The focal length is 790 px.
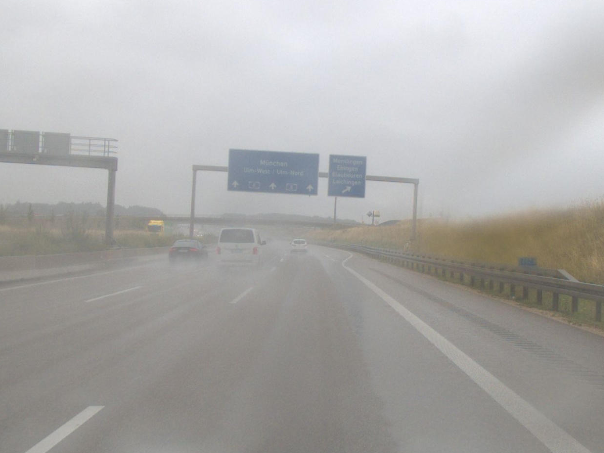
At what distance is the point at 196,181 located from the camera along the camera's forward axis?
79689mm

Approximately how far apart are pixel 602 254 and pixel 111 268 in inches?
2390

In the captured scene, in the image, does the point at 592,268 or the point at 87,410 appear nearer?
the point at 87,410

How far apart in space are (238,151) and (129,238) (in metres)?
32.1

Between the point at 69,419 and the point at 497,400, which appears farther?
the point at 497,400

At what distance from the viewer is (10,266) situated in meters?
27.3

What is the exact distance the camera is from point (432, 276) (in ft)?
113

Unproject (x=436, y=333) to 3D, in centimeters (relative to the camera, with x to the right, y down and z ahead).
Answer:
(227, 172, 1327)

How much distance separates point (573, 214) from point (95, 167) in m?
26.0

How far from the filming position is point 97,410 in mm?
7061

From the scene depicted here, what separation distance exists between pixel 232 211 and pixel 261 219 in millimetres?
3112

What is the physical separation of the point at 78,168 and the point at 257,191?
35770mm

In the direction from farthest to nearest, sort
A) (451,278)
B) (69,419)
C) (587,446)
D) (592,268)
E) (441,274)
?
1. (441,274)
2. (451,278)
3. (592,268)
4. (69,419)
5. (587,446)

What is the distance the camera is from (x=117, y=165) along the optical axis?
1783 inches

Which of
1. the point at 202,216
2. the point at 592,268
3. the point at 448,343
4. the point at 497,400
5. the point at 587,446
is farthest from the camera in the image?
the point at 202,216

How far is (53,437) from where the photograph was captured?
19.7ft

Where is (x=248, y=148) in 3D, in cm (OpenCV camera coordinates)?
(-542, -745, 7993)

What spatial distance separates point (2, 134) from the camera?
4546 cm

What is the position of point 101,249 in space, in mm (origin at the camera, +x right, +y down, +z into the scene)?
(-10263, 1131, 41047)

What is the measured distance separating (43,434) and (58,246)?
29.2 metres

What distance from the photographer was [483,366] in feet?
32.0

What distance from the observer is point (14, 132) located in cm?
4550
